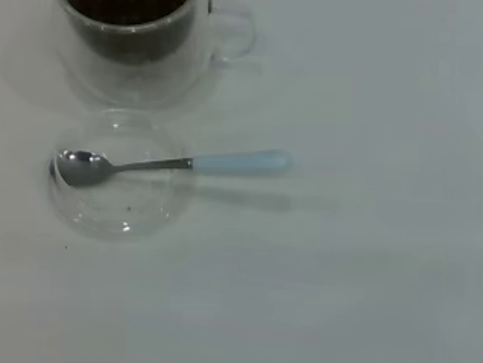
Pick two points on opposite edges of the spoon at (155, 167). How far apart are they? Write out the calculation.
Actual size ≈ 13.7 cm
Endpoints: (56, 167), (287, 169)
Size in the image = √((287 - 56)² + (169 - 167)²) = 231 px
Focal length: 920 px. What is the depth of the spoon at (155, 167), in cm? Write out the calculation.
Depth = focal length × actual size / size in the image = 920 × 13.7 / 231 = 54.6 cm
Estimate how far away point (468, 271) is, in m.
0.54
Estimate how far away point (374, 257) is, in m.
0.54
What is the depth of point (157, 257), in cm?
52.5
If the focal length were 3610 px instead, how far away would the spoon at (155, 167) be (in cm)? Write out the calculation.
Depth = focal length × actual size / size in the image = 3610 × 13.7 / 231 = 214.1 cm
